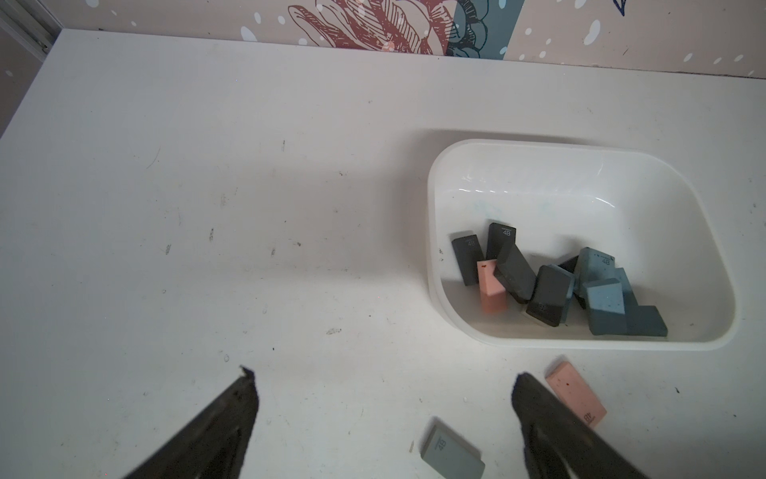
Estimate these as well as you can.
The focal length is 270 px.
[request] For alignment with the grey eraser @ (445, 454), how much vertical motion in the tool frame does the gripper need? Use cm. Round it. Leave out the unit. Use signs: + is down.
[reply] 15
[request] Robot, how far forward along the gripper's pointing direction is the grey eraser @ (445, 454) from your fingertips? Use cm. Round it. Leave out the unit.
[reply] 5
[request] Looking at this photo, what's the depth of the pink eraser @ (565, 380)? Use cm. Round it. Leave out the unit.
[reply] 23
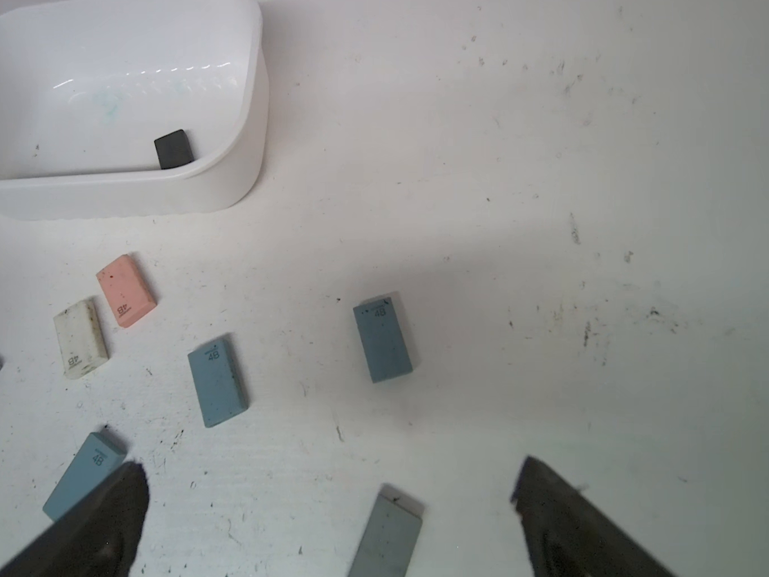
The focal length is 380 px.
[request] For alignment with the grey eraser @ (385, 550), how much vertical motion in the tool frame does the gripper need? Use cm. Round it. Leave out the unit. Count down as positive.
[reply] 13
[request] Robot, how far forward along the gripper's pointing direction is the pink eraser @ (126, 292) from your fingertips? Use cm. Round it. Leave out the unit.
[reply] 16
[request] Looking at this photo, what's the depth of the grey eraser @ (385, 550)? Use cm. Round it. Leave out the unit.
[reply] 20
